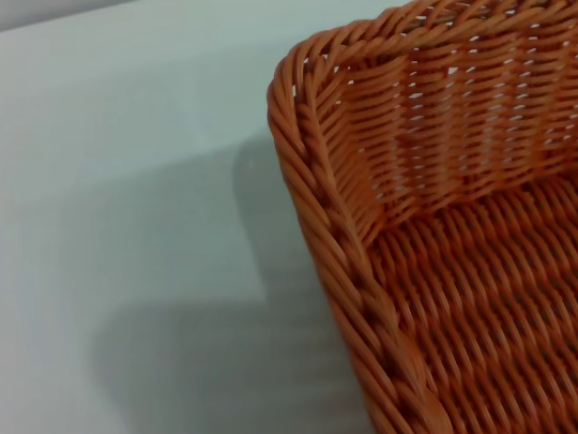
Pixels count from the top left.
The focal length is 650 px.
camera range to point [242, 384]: 33 cm.
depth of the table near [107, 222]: 37 cm.
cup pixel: No cup in this image.
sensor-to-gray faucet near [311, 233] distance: Gray faucet not visible.
